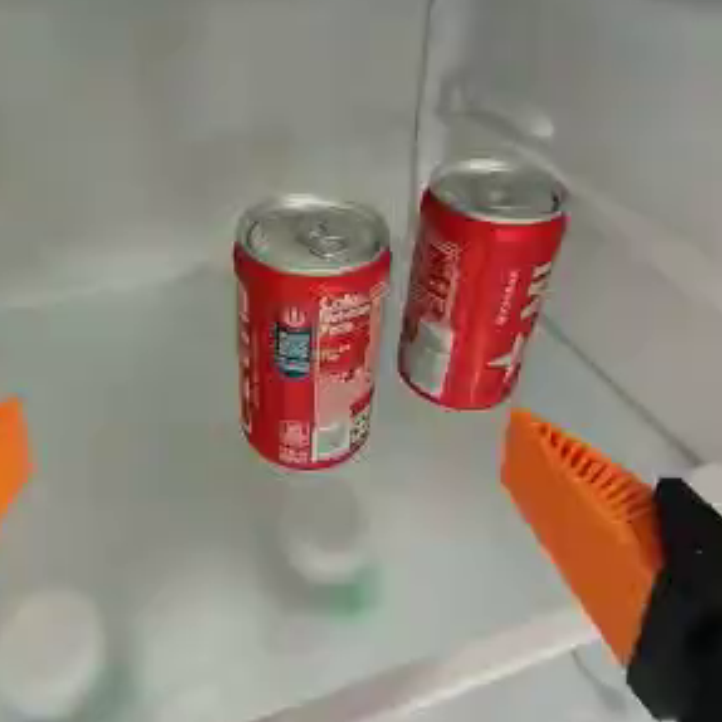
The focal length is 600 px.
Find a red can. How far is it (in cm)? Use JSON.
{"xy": [491, 222], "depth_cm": 22.4}
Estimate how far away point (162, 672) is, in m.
0.212
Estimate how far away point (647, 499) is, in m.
0.134
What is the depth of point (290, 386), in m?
0.224
